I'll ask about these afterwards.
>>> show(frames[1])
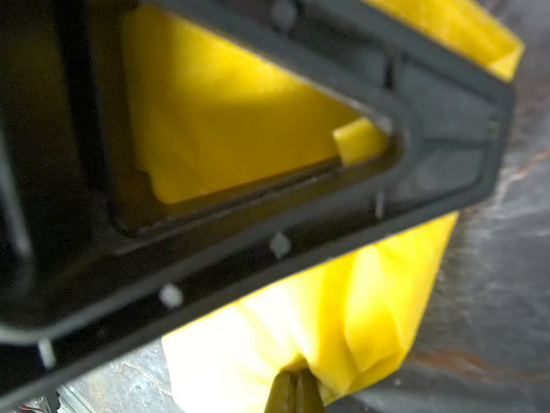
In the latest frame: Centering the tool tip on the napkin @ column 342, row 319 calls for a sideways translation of 1.2 cm right.
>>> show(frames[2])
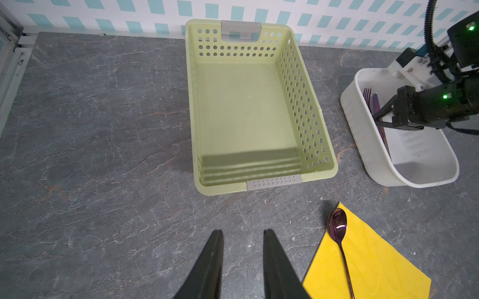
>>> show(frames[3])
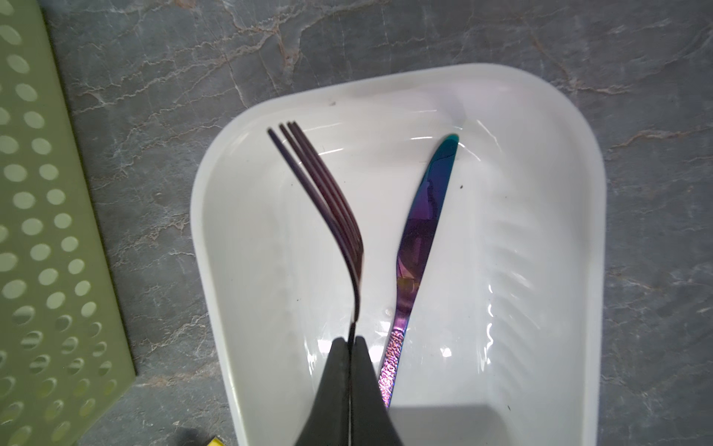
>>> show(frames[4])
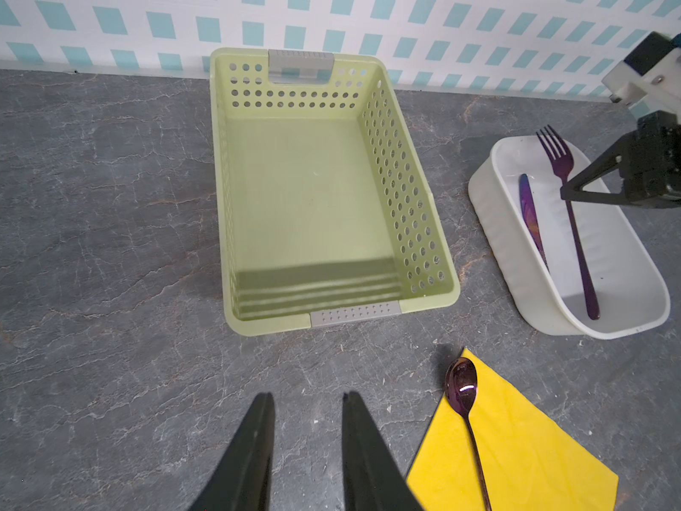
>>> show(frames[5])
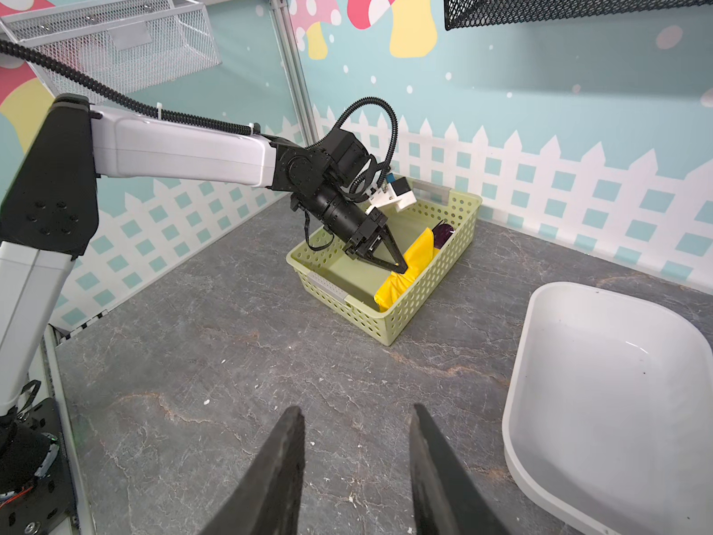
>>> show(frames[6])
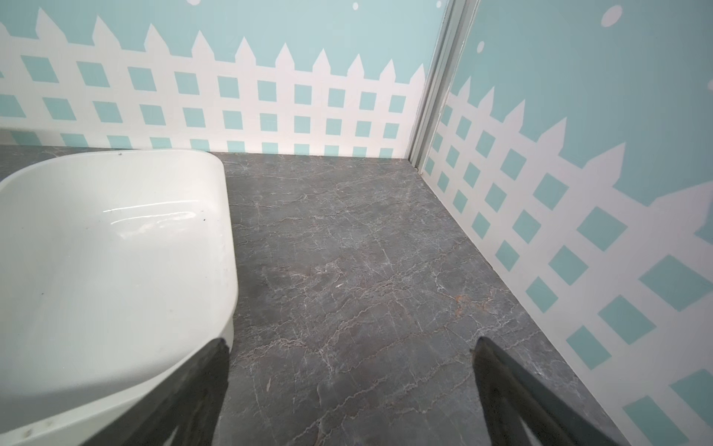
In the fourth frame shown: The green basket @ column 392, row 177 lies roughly 30.3 cm from the fingertips.
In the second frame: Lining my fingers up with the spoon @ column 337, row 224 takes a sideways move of 16.5 cm right.
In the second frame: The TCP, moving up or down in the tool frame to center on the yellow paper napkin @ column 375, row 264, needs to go 21.8 cm down.
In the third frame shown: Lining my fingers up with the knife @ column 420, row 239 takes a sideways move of 4.7 cm right.
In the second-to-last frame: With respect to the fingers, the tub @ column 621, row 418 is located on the right.
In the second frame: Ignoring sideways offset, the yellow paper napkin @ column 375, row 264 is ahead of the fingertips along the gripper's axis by 10.8 cm.
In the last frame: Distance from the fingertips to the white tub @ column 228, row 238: 13.7 cm.
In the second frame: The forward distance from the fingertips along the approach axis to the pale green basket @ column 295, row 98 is 28.1 cm.
